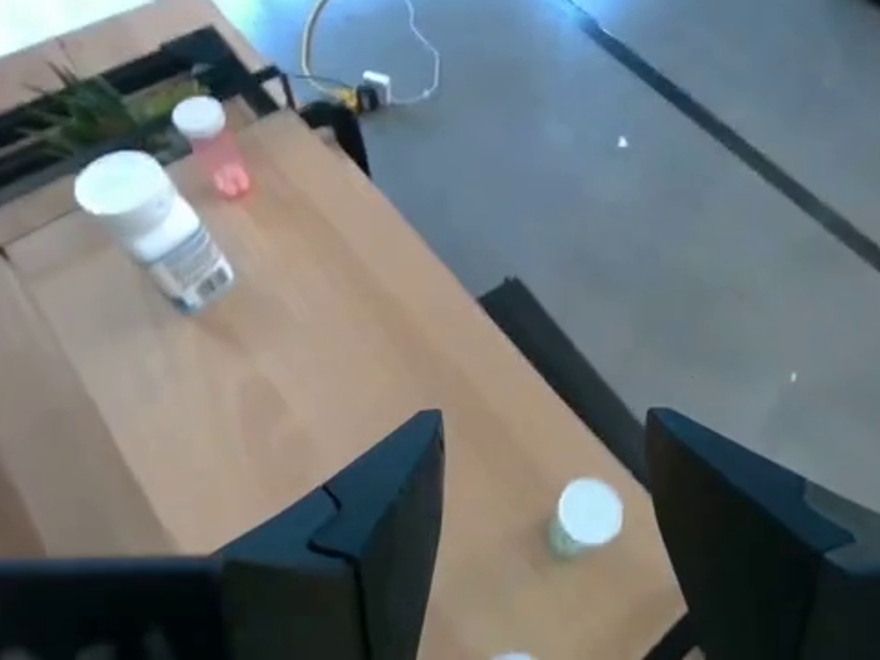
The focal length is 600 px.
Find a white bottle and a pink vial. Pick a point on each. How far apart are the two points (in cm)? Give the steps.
White bottle: pixel (125, 191), depth ≈ 27.4 cm
Pink vial: pixel (198, 116), depth ≈ 32.6 cm
Gap across the image ≈ 5.4 cm
Depth gap = 32.6 − 27.4 = 5.2 cm
Distance = √(gap across the image² + depth gap²) = √(5.4² + 5.2²) = 7.5 cm
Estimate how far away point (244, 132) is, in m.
0.41
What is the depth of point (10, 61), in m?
0.62
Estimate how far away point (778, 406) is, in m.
1.43
